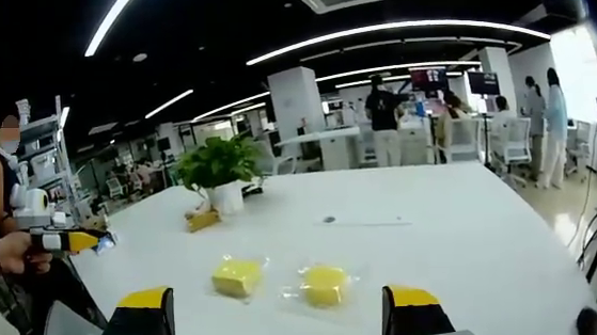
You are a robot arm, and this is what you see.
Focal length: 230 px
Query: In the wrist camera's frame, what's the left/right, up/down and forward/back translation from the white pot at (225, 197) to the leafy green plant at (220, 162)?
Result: left: 0.8 cm; up: 13.6 cm; back: 6.0 cm
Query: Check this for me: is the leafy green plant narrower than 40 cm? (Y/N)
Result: Y
